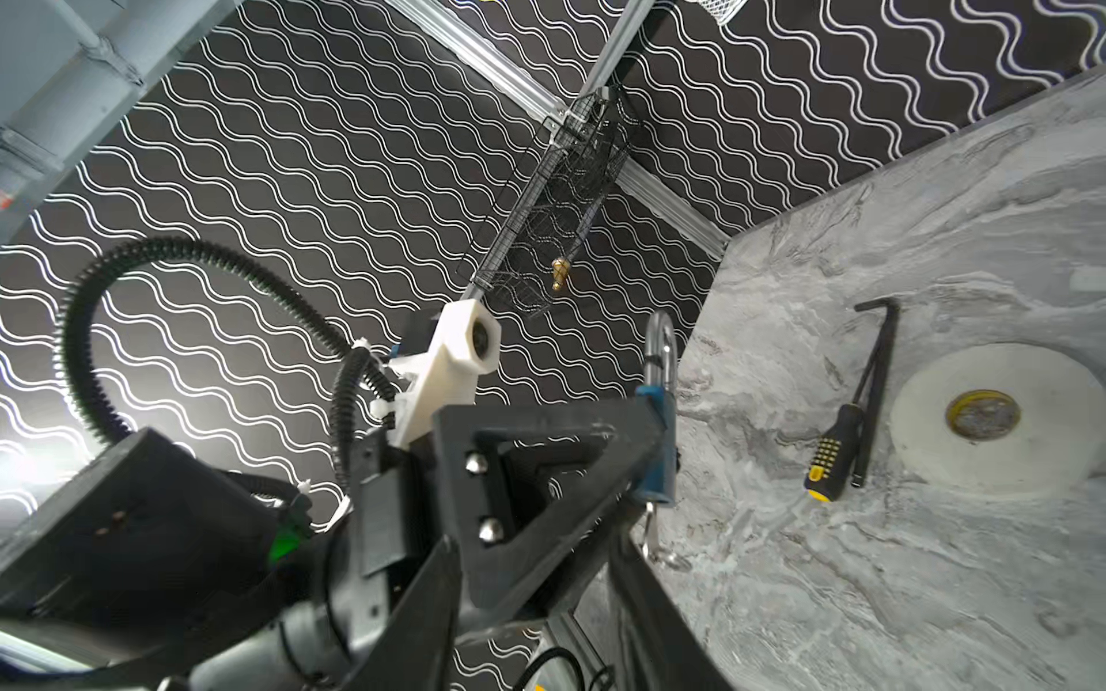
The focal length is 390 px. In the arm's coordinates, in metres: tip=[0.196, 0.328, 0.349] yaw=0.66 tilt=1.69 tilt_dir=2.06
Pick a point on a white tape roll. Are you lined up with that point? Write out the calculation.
White tape roll: pixel (988, 419)
Going straight down, the gripper lands: below the picture
Error right in the picture ~ 0.145 m
Error up in the picture ~ 0.192 m
Picture right, in the arm's axes = (cos(yaw), sin(yaw)) = (cos(0.66), sin(0.66)) = (0.790, 0.613)
Picture up, in the arm's axes = (-sin(yaw), cos(yaw)) = (-0.613, 0.790)
Move = error right * picture right + error up * picture up = 0.145 * (0.790, 0.613) + 0.192 * (-0.613, 0.790) = (-0.003, 0.241) m
Target = tip + move = (0.196, 0.328) + (-0.003, 0.241) = (0.193, 0.569) m
Length of the move = sqrt((-0.003)**2 + 0.241**2) = 0.241 m
Lined up (within 0.02 m)? 0.241 >= 0.02, so no
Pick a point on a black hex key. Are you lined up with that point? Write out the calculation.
Black hex key: pixel (877, 371)
Going straight down, the gripper lands: below the picture
Error right in the picture ~ 0.145 m
Error up in the picture ~ 0.281 m
Picture right, in the arm's axes = (cos(yaw), sin(yaw)) = (cos(0.66), sin(0.66)) = (0.790, 0.613)
Picture up, in the arm's axes = (-sin(yaw), cos(yaw)) = (-0.613, 0.790)
Move = error right * picture right + error up * picture up = 0.145 * (0.790, 0.613) + 0.281 * (-0.613, 0.790) = (-0.058, 0.311) m
Target = tip + move = (0.196, 0.328) + (-0.058, 0.311) = (0.138, 0.639) m
Length of the move = sqrt((-0.058)**2 + 0.311**2) = 0.316 m
Lined up (within 0.02 m)? 0.316 >= 0.02, so no
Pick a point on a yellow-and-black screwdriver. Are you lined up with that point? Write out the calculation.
Yellow-and-black screwdriver: pixel (832, 467)
Going straight down, the gripper lands: below the picture
Error right in the picture ~ 0.049 m
Error up in the picture ~ 0.236 m
Picture right, in the arm's axes = (cos(yaw), sin(yaw)) = (cos(0.66), sin(0.66)) = (0.790, 0.613)
Picture up, in the arm's axes = (-sin(yaw), cos(yaw)) = (-0.613, 0.790)
Move = error right * picture right + error up * picture up = 0.049 * (0.790, 0.613) + 0.236 * (-0.613, 0.790) = (-0.106, 0.216) m
Target = tip + move = (0.196, 0.328) + (-0.106, 0.216) = (0.090, 0.544) m
Length of the move = sqrt((-0.106)**2 + 0.216**2) = 0.241 m
Lined up (within 0.02 m)? 0.241 >= 0.02, so no
